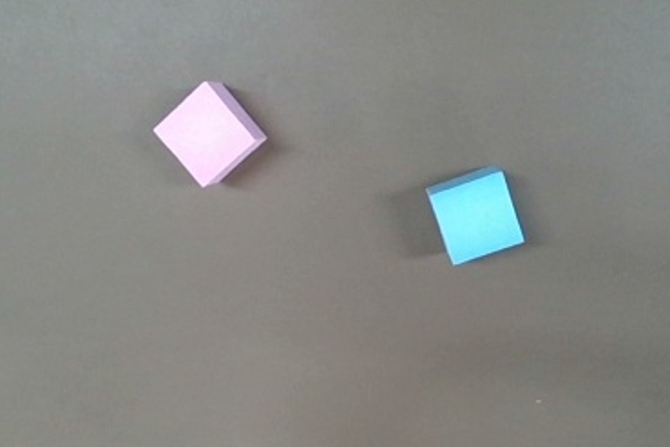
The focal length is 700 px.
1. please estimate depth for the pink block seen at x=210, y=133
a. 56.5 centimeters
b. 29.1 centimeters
a.
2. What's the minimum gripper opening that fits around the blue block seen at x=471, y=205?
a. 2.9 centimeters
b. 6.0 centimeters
b.
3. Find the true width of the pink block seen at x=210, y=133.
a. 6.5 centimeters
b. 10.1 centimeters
a.
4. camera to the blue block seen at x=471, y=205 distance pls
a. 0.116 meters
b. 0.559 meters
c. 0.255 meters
b.
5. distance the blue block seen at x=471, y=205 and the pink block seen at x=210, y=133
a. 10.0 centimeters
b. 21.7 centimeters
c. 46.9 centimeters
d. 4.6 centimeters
b.
